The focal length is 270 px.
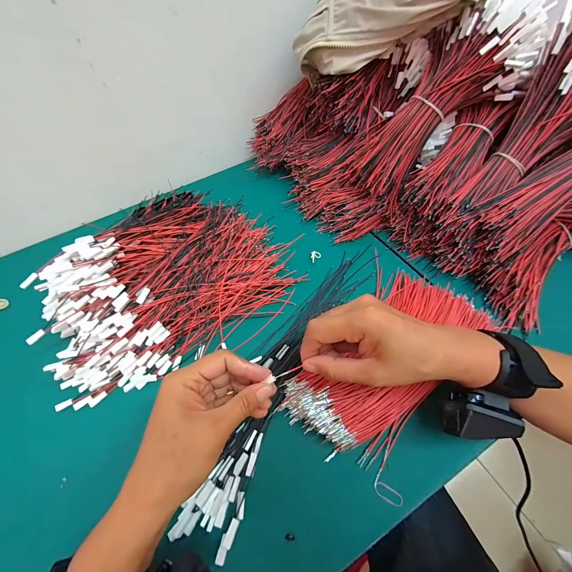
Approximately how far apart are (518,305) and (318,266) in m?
0.246

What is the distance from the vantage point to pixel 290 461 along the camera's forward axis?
0.871 feet

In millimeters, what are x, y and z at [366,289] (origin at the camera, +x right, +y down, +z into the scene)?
(110, 5, 367)

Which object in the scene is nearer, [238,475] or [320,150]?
[238,475]

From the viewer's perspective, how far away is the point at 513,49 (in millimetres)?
308

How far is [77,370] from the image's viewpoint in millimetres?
312

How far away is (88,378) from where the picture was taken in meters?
0.317

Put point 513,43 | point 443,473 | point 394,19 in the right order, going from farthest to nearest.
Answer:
point 394,19
point 513,43
point 443,473

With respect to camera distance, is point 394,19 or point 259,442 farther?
point 394,19

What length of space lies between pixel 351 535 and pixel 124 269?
1.210ft

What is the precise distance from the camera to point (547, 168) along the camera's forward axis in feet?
1.015

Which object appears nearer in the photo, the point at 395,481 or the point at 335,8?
the point at 395,481

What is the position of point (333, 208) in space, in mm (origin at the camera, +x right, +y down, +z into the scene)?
(76, -125, 429)

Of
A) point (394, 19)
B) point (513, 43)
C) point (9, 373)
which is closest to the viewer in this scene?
point (513, 43)

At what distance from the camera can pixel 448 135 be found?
0.382m

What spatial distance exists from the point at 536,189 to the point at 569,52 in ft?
0.502

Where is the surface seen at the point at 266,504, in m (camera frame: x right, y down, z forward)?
(-0.018, 0.201, 0.247)

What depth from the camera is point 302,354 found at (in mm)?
231

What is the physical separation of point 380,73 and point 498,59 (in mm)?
147

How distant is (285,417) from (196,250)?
235 mm

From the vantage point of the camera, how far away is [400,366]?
0.202 m

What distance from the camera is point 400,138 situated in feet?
1.220

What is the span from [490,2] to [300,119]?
28.1cm
